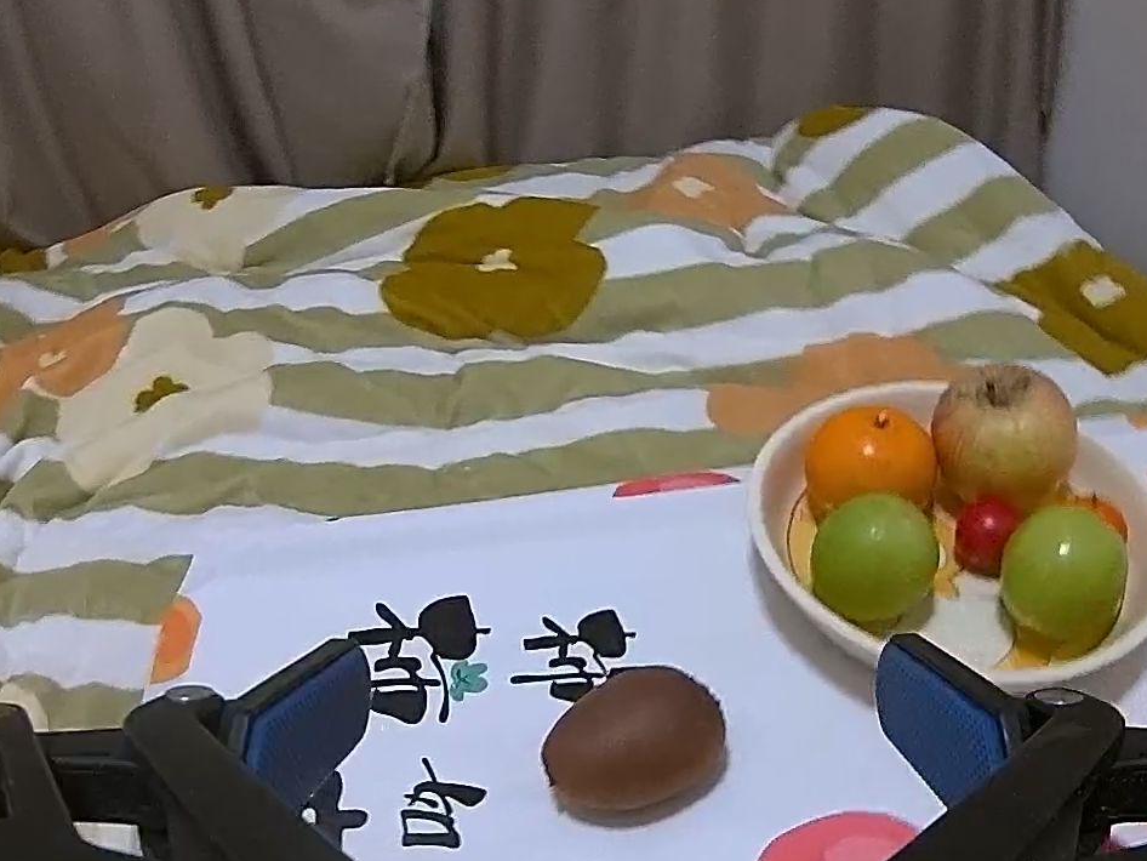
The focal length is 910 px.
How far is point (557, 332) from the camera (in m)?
0.927
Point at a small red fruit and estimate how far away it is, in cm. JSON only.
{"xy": [986, 534], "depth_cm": 37.1}
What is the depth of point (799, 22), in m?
1.307
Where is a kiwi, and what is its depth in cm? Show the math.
Location: (632, 741)
Opposite edges: (545, 769), (725, 719)
Apparent size = sqrt((725 - 545)**2 + (769 - 719)**2) = 187 px
Physical size ~ 6.5 cm
Distance from the camera = focal length * physical size / apparent size = 910 * 6.5 / 187 = 31.6 cm
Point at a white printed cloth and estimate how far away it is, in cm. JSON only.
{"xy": [661, 574], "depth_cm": 40.3}
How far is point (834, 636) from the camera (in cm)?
32.9
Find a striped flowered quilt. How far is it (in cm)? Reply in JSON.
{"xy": [418, 357], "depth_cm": 90.5}
